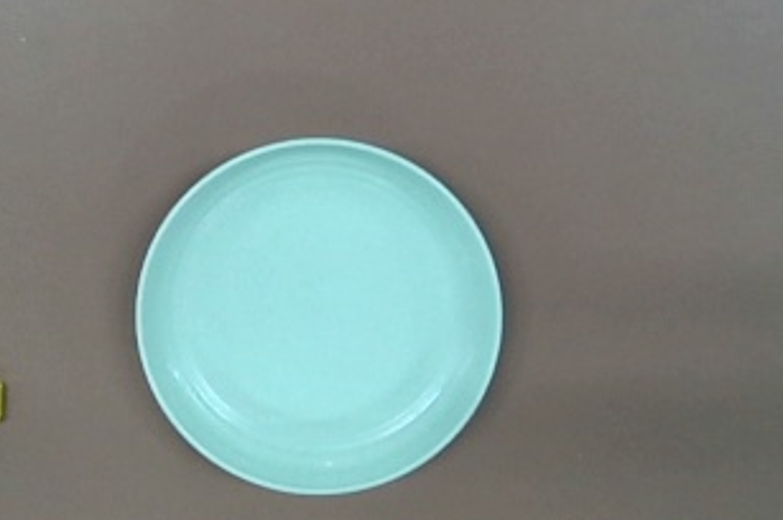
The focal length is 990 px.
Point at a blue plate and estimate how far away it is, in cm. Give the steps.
Pixel: (320, 304)
Endpoints: (139, 317), (501, 317)
Span in the image = 501 − 139 = 362 px
Real span ≈ 19.8 cm
Depth = focal length × real span / span in the image = 990 × 19.8 / 362 = 54.1 cm
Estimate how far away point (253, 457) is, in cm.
55.5
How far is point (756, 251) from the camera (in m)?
0.552
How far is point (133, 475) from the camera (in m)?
0.576
